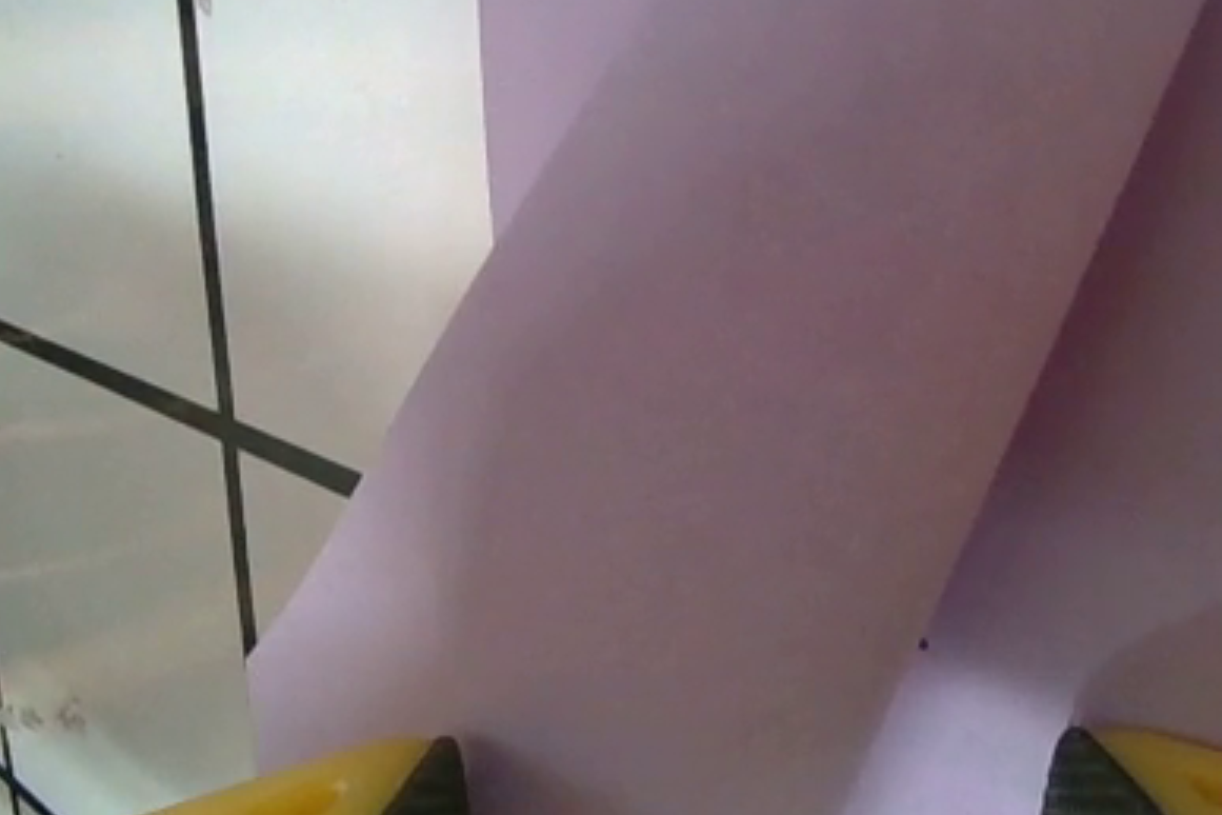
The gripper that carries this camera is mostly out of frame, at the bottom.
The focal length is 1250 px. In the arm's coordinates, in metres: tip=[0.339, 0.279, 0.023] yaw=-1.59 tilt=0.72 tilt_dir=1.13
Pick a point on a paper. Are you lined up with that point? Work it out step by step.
Paper: at (652, 535)
Going straight down, the gripper lands at: (872, 720)
Error right in the image ≈ -0.016 m
Error up in the image ≈ 0.016 m
Image right, in the arm's axes = (cos(yaw), sin(yaw)) = (cos(-1.59), sin(-1.59)) = (-0.019, -1.000)
Image up, in the arm's axes = (-sin(yaw), cos(yaw)) = (1.000, -0.019)
Move = error right × image right + error up × image up = -0.016 × (-0.019, -1.000) + 0.016 × (1.000, -0.019) = (0.016, 0.016) m
Target = tip + move = (0.339, 0.279) + (0.016, 0.016) = (0.355, 0.295) m
Distance to move = √(0.016² + 0.016²) = 0.023 m
Lined up (within 0.02 m)? 0.023 ≥ 0.02, so no
